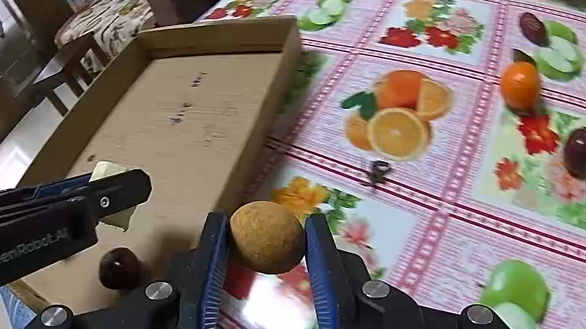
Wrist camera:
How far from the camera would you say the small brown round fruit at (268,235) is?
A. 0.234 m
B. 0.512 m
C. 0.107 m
C. 0.107 m
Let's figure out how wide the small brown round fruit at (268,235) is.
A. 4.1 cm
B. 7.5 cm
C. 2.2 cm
C. 2.2 cm
